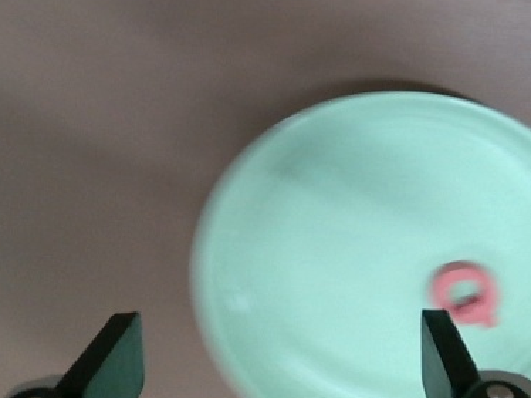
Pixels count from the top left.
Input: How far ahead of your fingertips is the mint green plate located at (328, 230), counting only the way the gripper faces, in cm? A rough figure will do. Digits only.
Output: 11
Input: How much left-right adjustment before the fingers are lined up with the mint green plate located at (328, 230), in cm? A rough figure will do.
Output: right by 2
